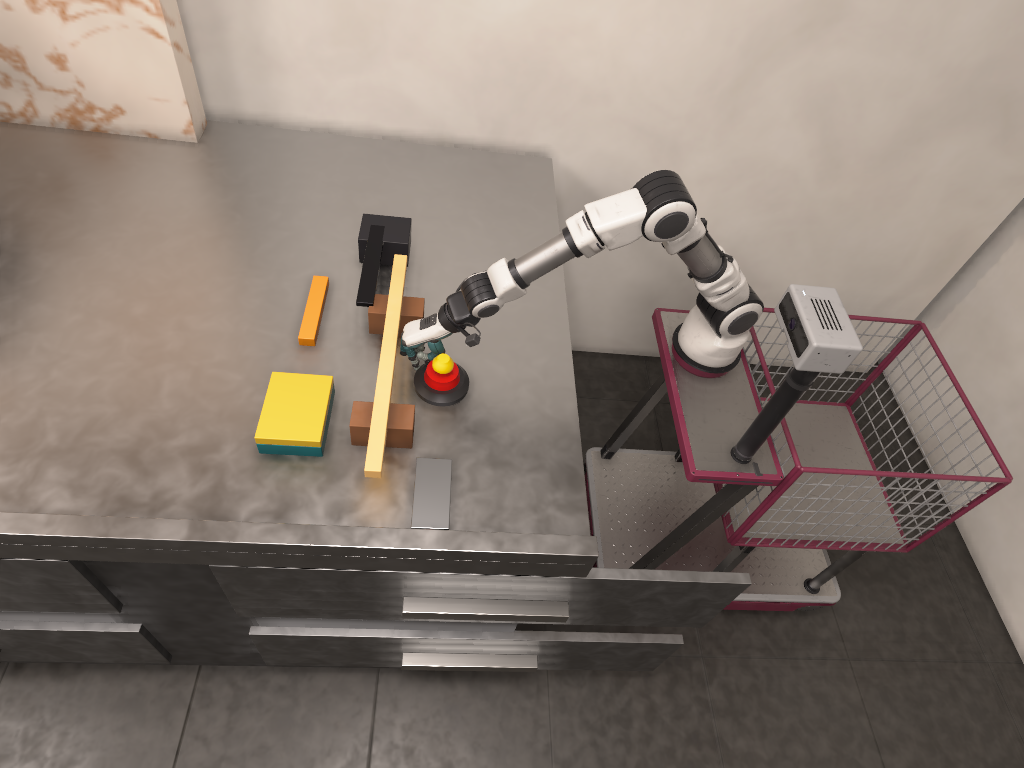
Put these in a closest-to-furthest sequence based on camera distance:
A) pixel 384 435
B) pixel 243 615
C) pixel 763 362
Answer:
pixel 384 435
pixel 243 615
pixel 763 362

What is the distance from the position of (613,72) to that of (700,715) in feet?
6.227

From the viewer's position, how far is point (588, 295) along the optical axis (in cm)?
251.7

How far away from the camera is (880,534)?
1699 millimetres

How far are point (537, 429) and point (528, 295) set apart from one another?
1.324 ft

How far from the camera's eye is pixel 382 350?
4.322 ft

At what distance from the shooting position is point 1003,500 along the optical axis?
2.287 meters

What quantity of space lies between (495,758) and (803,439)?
4.231 feet

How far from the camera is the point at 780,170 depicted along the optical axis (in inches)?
82.43

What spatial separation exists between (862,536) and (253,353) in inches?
62.91

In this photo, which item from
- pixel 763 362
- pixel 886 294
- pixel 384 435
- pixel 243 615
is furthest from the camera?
pixel 886 294

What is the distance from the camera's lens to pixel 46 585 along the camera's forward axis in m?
1.294

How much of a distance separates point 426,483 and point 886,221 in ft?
6.422

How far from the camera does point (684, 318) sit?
1.728 m

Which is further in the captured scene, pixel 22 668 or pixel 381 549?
pixel 22 668

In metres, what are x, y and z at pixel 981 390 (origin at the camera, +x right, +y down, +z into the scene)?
(1.753, 0.024, 2.410)

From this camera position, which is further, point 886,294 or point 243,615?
point 886,294

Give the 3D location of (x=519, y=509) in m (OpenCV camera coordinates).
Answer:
(0.014, 0.242, 1.243)

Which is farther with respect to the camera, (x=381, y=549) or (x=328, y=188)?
(x=328, y=188)

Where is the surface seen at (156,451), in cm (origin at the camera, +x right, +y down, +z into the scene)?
(-66.9, 12.7, 121.5)

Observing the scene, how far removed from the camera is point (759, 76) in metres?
1.849

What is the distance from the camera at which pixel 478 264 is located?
5.443 feet

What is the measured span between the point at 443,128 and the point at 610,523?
1.351 m
